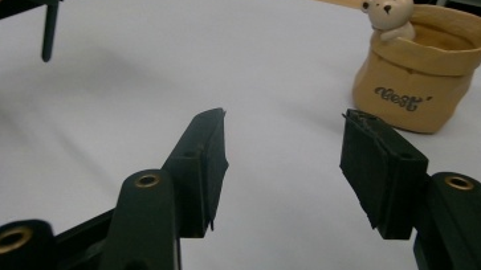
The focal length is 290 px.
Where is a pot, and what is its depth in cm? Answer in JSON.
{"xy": [422, 74], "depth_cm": 19.6}
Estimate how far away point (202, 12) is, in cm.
43.5
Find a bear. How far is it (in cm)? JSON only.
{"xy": [391, 8], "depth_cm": 18.5}
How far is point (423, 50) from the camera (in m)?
0.187
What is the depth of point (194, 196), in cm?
7.3
